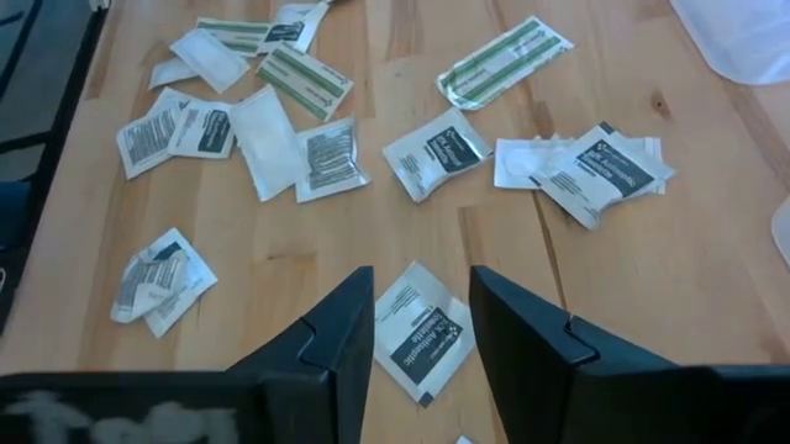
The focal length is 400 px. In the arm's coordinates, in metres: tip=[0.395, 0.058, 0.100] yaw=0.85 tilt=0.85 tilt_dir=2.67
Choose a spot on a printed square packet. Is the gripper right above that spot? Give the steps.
Printed square packet: pixel (421, 339)
Going straight down, the gripper lands at: (471, 348)
Gap right in the picture ~ -0.025 m
Gap up in the picture ~ 0.006 m
Picture right, in the arm's axes = (cos(yaw), sin(yaw)) = (cos(0.85), sin(0.85)) = (0.660, 0.751)
Picture up, in the arm's axes = (-sin(yaw), cos(yaw)) = (-0.751, 0.660)
Move = gap right * picture right + gap up * picture up = -0.025 * (0.660, 0.751) + 0.006 * (-0.751, 0.660) = (-0.021, -0.015) m
Target = tip + move = (0.395, 0.058) + (-0.021, -0.015) = (0.374, 0.043) m
Distance to move = sqrt((-0.021)**2 + (-0.015)**2) = 0.026 m
Lined up (within 0.02 m)? 0.026 >= 0.02, so no
